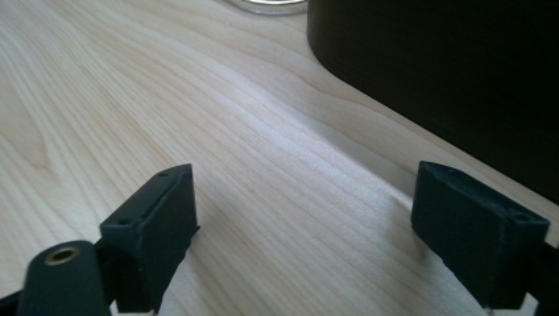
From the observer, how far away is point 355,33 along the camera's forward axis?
112 millimetres

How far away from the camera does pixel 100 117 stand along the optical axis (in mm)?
130

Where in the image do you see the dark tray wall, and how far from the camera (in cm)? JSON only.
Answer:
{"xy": [448, 79], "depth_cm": 9.9}

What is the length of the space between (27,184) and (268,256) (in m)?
0.101

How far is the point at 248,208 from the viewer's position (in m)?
0.107

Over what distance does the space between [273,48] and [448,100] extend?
87 mm

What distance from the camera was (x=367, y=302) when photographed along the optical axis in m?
0.090

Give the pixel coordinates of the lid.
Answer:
(266, 5)

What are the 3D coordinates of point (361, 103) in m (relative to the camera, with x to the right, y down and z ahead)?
(0.038, -0.025, 0.130)

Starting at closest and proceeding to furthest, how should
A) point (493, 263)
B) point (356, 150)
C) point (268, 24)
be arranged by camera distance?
1. point (493, 263)
2. point (356, 150)
3. point (268, 24)

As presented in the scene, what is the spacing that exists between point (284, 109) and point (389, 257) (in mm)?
73

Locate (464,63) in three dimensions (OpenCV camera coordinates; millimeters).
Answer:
(60, -30, 92)

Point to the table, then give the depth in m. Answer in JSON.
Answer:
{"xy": [264, 163], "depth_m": 0.116}

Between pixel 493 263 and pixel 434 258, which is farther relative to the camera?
pixel 434 258

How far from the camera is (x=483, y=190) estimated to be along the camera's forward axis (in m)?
0.068

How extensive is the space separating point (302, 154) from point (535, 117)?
0.077 m

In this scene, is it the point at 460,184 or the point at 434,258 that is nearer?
the point at 460,184

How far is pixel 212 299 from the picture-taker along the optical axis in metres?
0.092

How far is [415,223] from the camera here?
0.318 ft

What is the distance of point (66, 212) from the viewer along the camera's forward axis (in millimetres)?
107
